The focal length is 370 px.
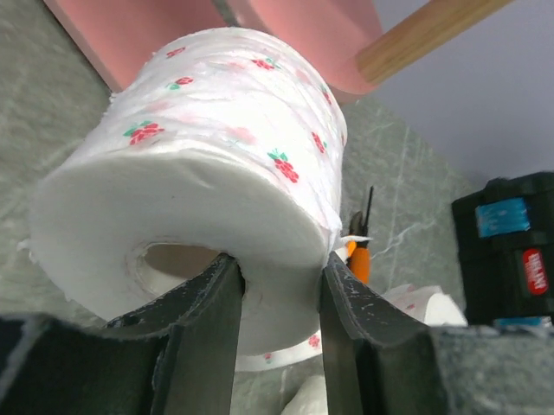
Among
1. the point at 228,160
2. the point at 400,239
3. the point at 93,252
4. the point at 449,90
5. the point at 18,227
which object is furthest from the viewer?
the point at 449,90

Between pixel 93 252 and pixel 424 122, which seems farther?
pixel 424 122

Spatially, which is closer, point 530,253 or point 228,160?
point 228,160

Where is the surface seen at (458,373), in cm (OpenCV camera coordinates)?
(1.5, 1.4, 3.1)

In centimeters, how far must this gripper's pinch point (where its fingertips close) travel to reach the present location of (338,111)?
9.0

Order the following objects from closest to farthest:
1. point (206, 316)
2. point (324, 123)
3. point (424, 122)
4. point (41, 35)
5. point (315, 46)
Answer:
point (206, 316), point (324, 123), point (315, 46), point (41, 35), point (424, 122)

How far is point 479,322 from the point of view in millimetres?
677

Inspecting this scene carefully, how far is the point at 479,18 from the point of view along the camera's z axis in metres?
0.24

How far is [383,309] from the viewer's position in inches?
3.23

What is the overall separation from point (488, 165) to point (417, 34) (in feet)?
2.40

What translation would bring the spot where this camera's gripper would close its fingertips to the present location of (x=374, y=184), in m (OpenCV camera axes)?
(0.163, -0.057, 0.476)

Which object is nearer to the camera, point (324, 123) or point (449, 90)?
point (324, 123)

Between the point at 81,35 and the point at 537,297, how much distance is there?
2.391ft

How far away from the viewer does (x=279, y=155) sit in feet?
0.39

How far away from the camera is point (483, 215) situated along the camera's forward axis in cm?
70.5

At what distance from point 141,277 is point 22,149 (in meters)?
0.24

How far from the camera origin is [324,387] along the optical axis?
0.35 meters

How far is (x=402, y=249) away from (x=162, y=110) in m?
0.57

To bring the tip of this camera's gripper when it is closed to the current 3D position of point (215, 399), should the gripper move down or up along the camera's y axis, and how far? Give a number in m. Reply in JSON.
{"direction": "down", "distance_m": 0.027}

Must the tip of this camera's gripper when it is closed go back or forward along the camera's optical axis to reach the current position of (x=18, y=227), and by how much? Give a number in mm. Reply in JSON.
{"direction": "forward", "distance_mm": 137}

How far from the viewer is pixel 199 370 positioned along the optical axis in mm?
74

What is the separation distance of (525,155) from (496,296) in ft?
1.18

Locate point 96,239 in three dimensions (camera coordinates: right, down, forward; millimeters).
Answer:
(-58, 10, 123)

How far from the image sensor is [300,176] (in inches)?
4.83

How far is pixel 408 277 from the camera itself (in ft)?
2.00

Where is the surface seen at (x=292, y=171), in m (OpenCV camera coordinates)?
(0.005, -0.012, 0.120)

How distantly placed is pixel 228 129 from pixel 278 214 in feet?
0.10
